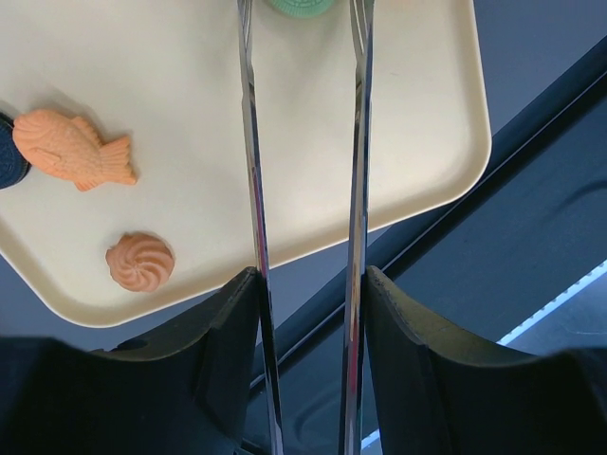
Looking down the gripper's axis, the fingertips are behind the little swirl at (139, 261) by 5.5 cm.
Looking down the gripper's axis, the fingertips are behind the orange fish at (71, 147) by 8.1 cm.
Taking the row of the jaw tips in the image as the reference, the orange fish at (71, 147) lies above it.
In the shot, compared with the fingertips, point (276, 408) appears lower.
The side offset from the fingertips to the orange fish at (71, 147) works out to 13.2 cm to the left.
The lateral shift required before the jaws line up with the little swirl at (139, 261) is 11.1 cm to the left.
